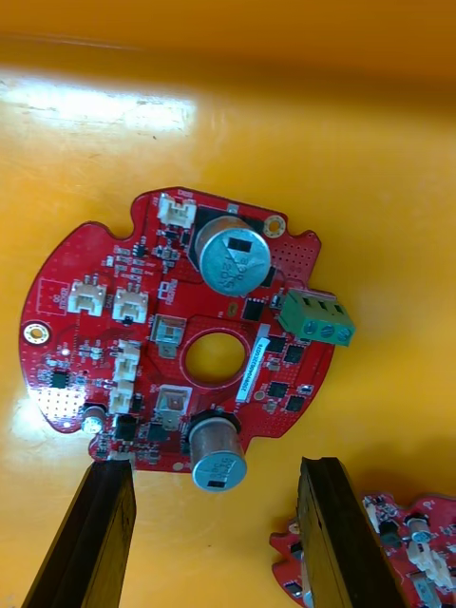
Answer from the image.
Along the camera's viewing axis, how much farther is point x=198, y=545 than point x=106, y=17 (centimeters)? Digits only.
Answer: 6.1
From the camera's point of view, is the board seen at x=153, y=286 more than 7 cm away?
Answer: Yep
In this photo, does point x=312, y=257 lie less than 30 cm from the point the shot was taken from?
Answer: Yep
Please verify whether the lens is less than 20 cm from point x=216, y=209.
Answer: Yep
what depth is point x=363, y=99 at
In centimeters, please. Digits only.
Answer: 9.4
